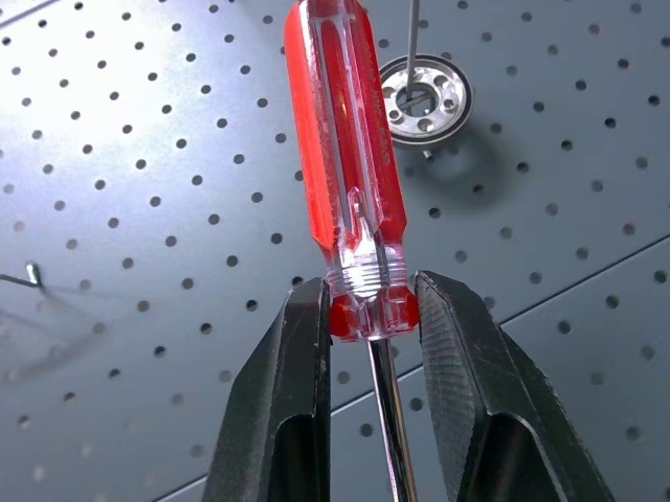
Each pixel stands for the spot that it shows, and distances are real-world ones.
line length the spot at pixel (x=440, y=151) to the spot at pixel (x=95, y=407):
8.8 inches.
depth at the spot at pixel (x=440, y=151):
8.6 inches.
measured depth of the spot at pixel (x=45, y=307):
8.9 inches.
